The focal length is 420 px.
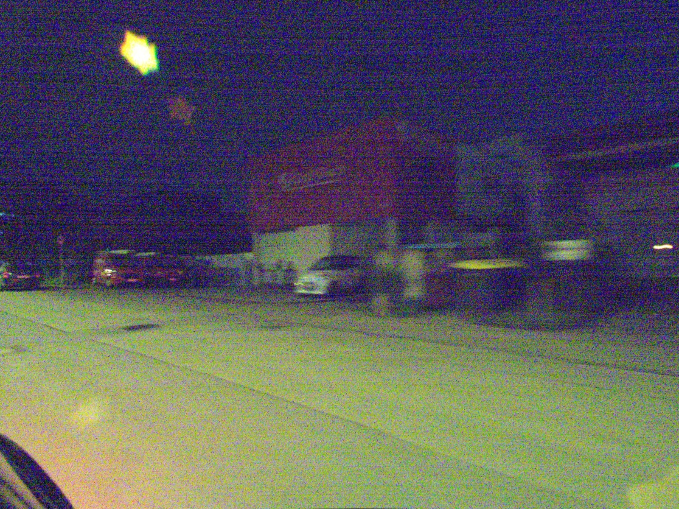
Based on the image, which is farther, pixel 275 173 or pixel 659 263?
pixel 275 173

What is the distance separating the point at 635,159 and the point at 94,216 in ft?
164

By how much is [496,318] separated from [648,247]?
11.4m

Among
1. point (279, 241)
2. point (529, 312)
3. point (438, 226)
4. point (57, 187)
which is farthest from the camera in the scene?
point (57, 187)

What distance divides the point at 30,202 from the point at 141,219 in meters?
12.7

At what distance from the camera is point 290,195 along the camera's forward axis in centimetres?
2189

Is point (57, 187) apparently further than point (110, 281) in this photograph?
Yes

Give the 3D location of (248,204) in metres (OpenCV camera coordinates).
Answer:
(-5.11, -2.79, 24.34)

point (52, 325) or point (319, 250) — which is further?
point (319, 250)

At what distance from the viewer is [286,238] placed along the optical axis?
2267 cm

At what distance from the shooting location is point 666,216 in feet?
49.9

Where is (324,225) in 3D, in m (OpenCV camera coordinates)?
(-0.73, -1.36, 20.34)

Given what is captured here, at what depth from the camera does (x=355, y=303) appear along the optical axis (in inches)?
528

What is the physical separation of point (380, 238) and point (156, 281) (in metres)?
16.7

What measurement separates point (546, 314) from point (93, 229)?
5033cm

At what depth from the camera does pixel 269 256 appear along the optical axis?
76.7 feet

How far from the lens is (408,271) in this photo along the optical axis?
10961mm

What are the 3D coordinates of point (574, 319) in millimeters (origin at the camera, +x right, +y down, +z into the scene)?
(4722, 1264, 8282)

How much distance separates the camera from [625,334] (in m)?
7.10

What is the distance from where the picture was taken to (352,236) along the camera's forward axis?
63.0 ft

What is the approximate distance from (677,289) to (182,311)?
14646 millimetres

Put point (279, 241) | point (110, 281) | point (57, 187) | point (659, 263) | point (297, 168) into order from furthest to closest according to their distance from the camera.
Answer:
point (57, 187)
point (110, 281)
point (279, 241)
point (297, 168)
point (659, 263)

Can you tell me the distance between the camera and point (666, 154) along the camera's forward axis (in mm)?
15210
